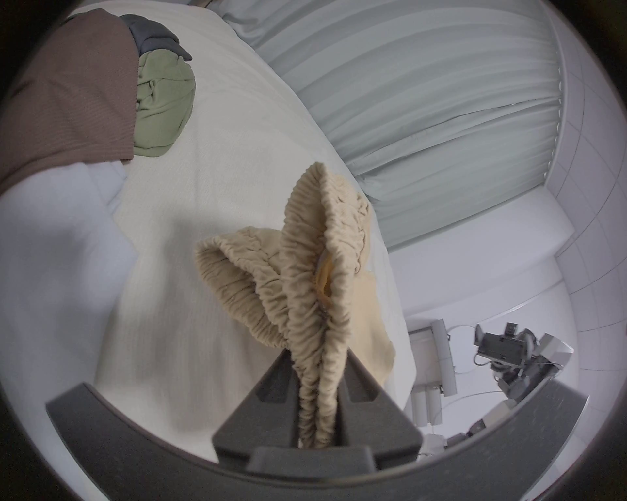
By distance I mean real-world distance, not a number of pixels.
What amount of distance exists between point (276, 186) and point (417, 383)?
2.935 m

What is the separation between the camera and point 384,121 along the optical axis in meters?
0.909

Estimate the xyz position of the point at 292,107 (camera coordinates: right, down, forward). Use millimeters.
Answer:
(-85, -577, 548)

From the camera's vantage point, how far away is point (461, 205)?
1464 mm

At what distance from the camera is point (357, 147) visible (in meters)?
1.100

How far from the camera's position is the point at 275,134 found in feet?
1.012

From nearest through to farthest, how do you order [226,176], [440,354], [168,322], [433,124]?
[168,322] → [226,176] → [433,124] → [440,354]

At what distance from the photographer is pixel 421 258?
6.333ft

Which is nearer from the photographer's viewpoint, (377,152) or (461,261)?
(377,152)

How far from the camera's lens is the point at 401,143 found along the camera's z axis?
996 millimetres

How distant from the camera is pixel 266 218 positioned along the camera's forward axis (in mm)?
207

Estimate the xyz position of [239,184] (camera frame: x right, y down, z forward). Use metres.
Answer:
(-0.088, -0.079, 0.184)

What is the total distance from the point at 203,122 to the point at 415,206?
6.103 ft

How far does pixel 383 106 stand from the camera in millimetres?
812

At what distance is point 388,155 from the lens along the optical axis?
108.3 centimetres

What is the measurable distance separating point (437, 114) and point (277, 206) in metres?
1.380

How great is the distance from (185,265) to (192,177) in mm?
87

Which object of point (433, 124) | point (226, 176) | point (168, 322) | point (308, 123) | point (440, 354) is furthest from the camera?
point (440, 354)

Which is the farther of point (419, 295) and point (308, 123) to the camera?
point (419, 295)

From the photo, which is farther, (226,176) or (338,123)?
(338,123)

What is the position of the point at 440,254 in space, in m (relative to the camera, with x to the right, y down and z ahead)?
(1.587, 0.038, 1.810)

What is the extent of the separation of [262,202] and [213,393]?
8.14 inches
